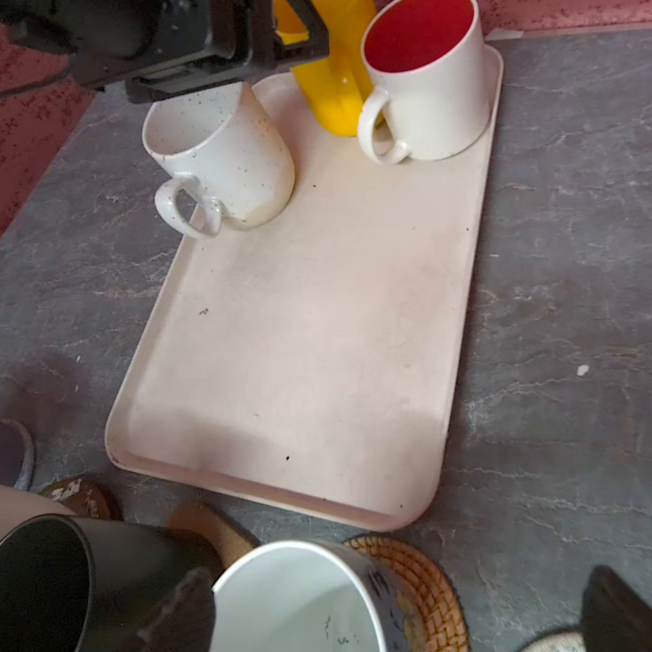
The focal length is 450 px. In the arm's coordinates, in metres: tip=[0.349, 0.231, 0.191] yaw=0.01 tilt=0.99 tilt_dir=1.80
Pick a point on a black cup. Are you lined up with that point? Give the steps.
Black cup: at (74, 579)
Where the gripper would land if lowered vertically: (495, 596)
Offset right in the image ≈ -0.227 m
Offset up in the image ≈ 0.011 m
Image right, in the arm's axes = (cos(yaw), sin(yaw)) = (cos(0.01), sin(0.01)) = (1.000, 0.010)
Image up, in the arm's axes = (-sin(yaw), cos(yaw)) = (-0.010, 1.000)
Move = offset right * image right + offset up * image up = -0.227 * (1.000, 0.010) + 0.011 * (-0.010, 1.000) = (-0.227, 0.009) m
Target = tip + move = (0.349, 0.231) + (-0.227, 0.009) = (0.122, 0.240) m
Length of the move = sqrt((-0.227)^2 + 0.009^2) = 0.227 m
Lined up (within 0.02 m)? 0.227 >= 0.02, so no
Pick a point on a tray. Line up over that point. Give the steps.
Tray: at (285, 400)
Where the gripper would land if lowered vertically: (495, 596)
Offset right in the image ≈ -0.134 m
Offset up in the image ≈ 0.119 m
Image right, in the arm's axes = (cos(yaw), sin(yaw)) = (cos(0.01), sin(0.01)) = (1.000, 0.010)
Image up, in the arm's axes = (-sin(yaw), cos(yaw)) = (-0.010, 1.000)
Move = offset right * image right + offset up * image up = -0.134 * (1.000, 0.010) + 0.119 * (-0.010, 1.000) = (-0.135, 0.118) m
Target = tip + move = (0.349, 0.231) + (-0.135, 0.118) = (0.214, 0.349) m
Length of the move = sqrt((-0.135)^2 + 0.118^2) = 0.179 m
Lined up already (within 0.02 m)? 0.179 >= 0.02, so no
